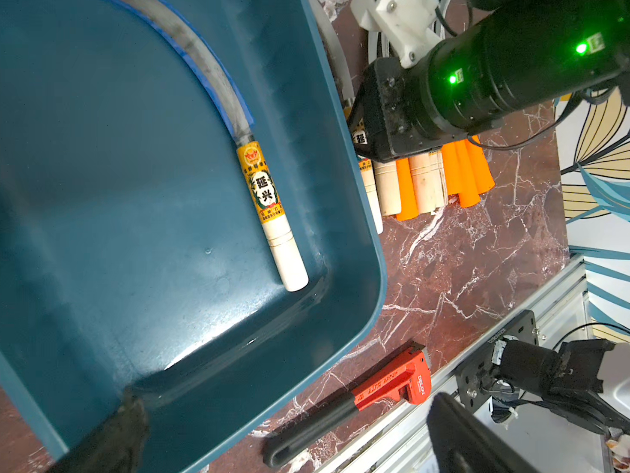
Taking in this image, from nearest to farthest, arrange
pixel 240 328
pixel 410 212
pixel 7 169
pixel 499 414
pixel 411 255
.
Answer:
pixel 7 169
pixel 240 328
pixel 410 212
pixel 411 255
pixel 499 414

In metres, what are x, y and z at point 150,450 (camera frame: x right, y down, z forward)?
(-0.111, 0.134, 0.179)

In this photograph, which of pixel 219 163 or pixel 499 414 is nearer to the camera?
pixel 219 163

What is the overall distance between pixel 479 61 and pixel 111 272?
0.903ft

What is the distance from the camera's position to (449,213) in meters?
0.415

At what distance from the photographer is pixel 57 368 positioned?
158 mm

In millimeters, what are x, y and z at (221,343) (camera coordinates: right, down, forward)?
(-84, 88, 245)

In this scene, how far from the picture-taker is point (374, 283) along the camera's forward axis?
0.256m

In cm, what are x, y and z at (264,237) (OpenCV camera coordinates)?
(-4.9, 0.1, 26.3)

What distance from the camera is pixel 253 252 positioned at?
10.17 inches

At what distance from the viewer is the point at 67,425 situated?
145 mm

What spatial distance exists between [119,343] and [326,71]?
248 millimetres

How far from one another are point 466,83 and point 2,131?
0.295m

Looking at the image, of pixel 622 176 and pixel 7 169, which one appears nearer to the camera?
pixel 7 169

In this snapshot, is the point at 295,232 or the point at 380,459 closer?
the point at 295,232

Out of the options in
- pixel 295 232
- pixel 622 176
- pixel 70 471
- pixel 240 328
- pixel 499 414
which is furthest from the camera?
pixel 622 176

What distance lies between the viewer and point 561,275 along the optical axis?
591mm

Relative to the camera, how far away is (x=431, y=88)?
204 mm

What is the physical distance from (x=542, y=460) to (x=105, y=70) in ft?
2.698

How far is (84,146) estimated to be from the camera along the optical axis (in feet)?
0.626

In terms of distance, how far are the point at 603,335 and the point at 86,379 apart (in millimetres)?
887

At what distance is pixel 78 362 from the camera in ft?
0.594

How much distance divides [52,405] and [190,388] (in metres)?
0.097
